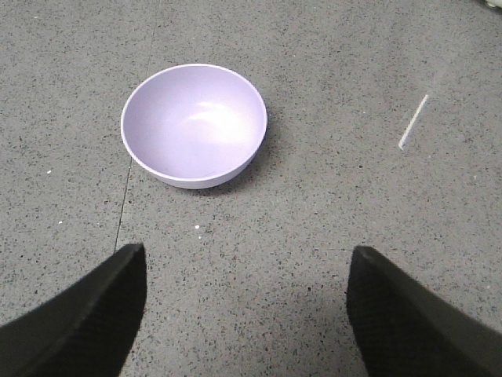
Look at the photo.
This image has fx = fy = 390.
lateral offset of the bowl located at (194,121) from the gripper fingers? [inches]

Close to 2 in to the left.

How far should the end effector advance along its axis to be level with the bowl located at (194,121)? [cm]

30 cm.

